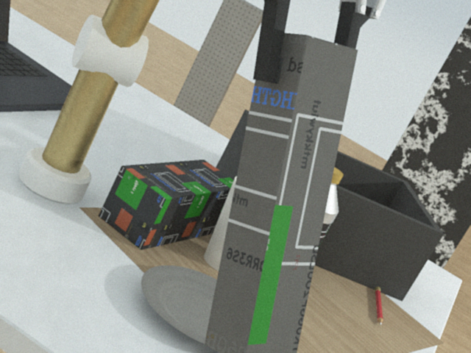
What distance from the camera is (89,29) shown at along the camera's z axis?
3.105ft

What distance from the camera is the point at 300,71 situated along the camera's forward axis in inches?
18.80

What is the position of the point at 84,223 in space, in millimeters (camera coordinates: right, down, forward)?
(-178, 56, 987)

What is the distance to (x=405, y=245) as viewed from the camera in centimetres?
120.4

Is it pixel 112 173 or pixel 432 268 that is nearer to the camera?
pixel 112 173

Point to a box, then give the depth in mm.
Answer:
[280,199], 486 mm

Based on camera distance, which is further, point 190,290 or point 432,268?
point 432,268

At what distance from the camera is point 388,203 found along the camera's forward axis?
138.6 cm

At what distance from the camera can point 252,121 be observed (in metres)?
0.502

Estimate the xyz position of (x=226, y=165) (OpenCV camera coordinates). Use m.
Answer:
(-0.014, -0.017, 1.285)

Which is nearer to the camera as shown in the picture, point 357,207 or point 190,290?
point 190,290

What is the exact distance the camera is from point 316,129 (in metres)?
0.495

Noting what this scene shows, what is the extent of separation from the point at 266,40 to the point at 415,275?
2.674 feet

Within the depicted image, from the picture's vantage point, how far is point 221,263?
51.1cm

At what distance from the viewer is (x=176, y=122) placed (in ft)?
4.979

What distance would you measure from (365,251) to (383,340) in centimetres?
15.8

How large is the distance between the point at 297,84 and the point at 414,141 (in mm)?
3365

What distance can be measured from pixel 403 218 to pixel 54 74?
24.54 inches
